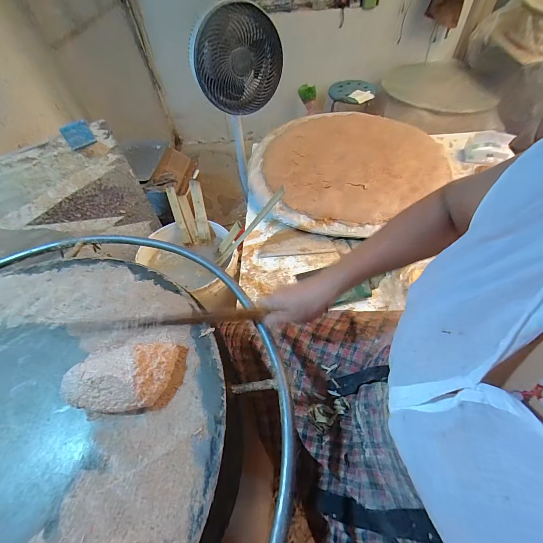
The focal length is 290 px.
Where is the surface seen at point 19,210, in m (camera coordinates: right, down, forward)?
(-0.656, -0.159, 0.747)

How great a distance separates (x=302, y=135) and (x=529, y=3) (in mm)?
1551

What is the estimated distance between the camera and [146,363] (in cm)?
40.3

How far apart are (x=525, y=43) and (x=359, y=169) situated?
1.455 meters

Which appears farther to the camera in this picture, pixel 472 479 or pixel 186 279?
pixel 186 279

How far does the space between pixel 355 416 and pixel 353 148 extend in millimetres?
886

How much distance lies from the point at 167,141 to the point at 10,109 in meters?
1.471

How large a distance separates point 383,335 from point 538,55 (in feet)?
6.417

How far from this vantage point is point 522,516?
18.4 centimetres

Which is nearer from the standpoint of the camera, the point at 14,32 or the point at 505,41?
the point at 14,32

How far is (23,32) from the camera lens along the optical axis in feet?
3.325

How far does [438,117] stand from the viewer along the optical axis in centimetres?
165.7

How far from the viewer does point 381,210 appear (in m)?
0.833

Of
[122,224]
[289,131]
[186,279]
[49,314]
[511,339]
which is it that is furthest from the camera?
[289,131]

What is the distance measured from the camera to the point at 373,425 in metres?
0.406

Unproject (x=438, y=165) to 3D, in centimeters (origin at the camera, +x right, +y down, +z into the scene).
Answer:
(53.4, -34.0, 91.6)

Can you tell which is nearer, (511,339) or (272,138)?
(511,339)

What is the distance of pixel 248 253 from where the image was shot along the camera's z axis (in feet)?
2.723

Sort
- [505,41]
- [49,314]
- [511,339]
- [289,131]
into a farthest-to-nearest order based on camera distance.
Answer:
[505,41]
[289,131]
[49,314]
[511,339]

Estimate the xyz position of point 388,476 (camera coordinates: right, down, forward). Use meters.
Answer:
(0.155, 0.271, 0.379)

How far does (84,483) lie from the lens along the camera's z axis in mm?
360

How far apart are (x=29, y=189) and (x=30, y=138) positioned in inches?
19.74

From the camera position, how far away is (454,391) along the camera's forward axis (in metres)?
0.239
